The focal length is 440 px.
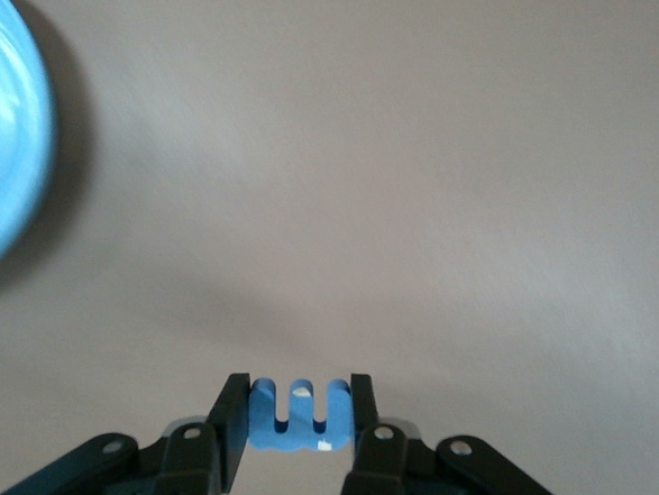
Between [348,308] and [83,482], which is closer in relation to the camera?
[83,482]

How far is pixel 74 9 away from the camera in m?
0.247

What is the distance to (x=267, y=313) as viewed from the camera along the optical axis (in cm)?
24.7

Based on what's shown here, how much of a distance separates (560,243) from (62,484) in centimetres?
24.1

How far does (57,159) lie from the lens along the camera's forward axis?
24.8 centimetres

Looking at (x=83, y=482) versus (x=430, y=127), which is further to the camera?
(x=430, y=127)

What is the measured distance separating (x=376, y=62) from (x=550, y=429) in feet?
0.740

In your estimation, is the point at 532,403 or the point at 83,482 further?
the point at 532,403

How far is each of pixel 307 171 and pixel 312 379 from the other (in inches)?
4.65

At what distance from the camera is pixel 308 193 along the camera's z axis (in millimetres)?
244

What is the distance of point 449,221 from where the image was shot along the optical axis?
0.789 feet

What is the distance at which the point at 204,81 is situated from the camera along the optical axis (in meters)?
0.245

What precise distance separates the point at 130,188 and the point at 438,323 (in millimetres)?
191

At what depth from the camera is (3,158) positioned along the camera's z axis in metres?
0.244

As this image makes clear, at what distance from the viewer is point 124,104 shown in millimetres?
247

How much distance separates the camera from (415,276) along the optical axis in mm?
242

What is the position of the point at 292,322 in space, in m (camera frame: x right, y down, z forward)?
(-0.021, 0.043, 0.247)

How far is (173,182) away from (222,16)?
97 millimetres

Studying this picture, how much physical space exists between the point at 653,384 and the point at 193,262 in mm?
264

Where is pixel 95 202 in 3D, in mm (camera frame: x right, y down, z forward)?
(-135, -26, 249)

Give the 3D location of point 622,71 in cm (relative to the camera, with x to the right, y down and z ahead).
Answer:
(15.7, -9.4, 23.3)
